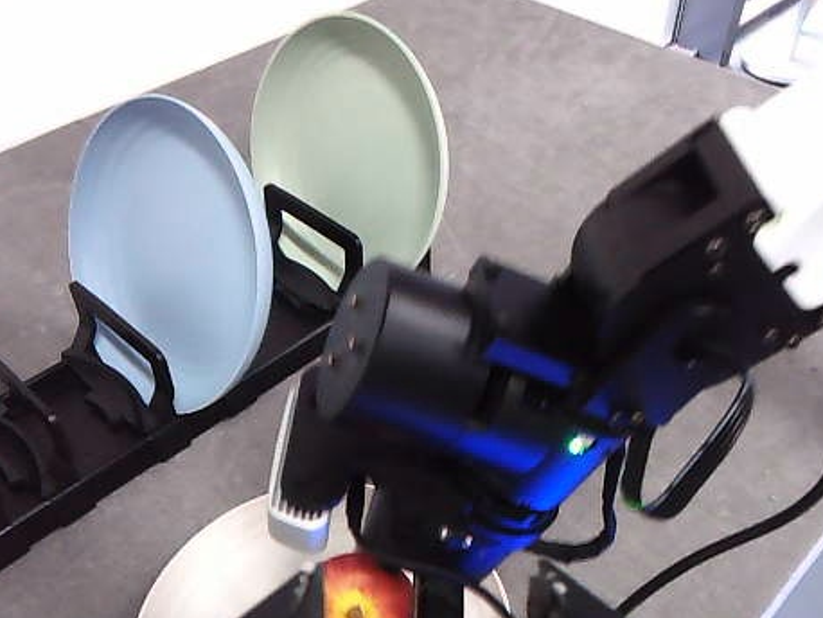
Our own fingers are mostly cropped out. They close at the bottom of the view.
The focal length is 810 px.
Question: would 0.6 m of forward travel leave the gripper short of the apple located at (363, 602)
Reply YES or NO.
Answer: NO.

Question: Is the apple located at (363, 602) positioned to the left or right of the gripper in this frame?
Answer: Left.

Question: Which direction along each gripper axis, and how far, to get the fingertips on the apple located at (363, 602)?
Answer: 0.033 m to the left / 0.159 m down / 0.243 m forward.

